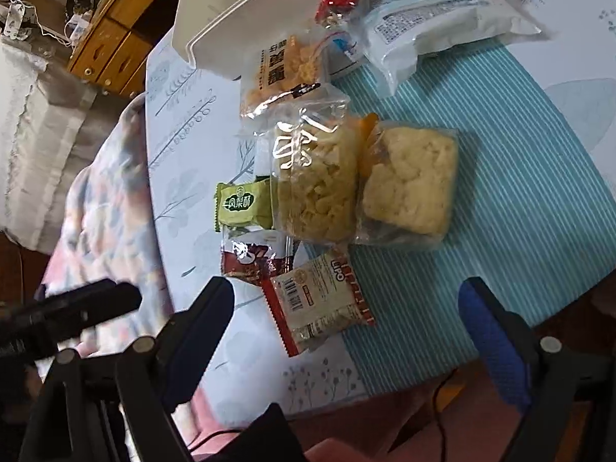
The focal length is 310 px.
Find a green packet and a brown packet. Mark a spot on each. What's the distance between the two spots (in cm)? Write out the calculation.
Green packet: at (244, 207), depth ≈ 26.9 cm
Brown packet: at (257, 258), depth ≈ 25.7 cm
Offset in the image plane ≈ 4.6 cm
Depth offset = 26.9 - 25.7 = 1.2 cm
Distance = √(offset in the image plane² + depth offset²) = √(4.6² + 1.2²) = 4.8 cm
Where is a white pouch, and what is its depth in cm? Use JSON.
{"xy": [436, 17], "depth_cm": 19.2}
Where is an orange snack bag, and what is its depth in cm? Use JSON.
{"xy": [290, 73], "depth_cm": 24.2}
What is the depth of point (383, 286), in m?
0.22
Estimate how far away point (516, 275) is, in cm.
18.1
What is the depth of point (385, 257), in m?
0.22
